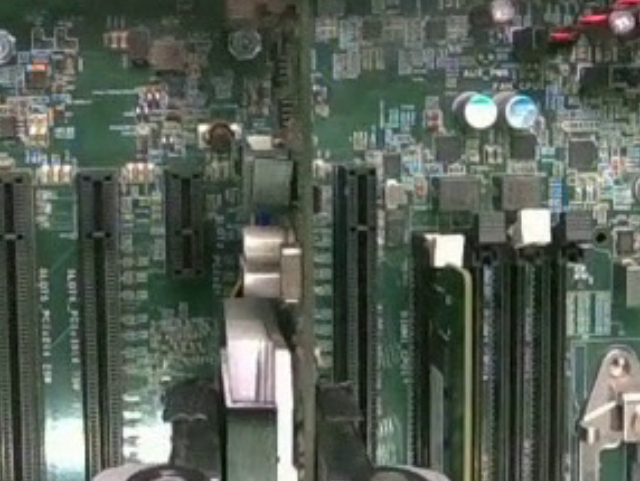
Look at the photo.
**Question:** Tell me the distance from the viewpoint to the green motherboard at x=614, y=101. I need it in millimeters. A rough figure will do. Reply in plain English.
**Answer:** The green motherboard at x=614, y=101 sits about 224mm away.

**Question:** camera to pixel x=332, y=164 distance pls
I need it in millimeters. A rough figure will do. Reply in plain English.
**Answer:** I'd estimate 215mm.

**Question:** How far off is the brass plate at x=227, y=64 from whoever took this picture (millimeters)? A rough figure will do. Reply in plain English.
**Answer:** The camera can't see the brass plate from here.

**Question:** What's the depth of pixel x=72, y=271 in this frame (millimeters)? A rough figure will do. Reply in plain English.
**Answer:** 209mm, roughly.

